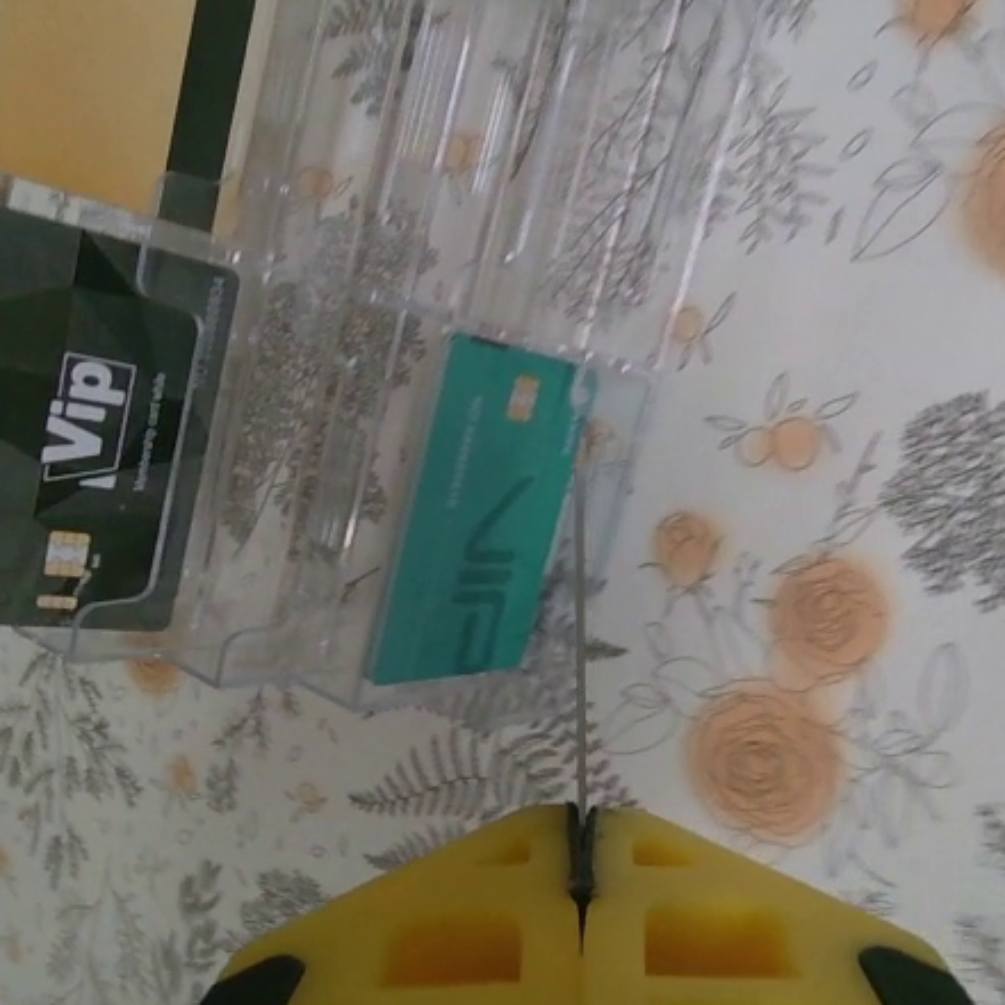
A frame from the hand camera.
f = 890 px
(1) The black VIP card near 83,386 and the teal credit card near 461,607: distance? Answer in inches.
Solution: Around 4.0 inches, point to point.
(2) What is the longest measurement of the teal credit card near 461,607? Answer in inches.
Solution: My estimate is 3.4 inches.
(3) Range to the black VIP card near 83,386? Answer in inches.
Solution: 7.9 inches.
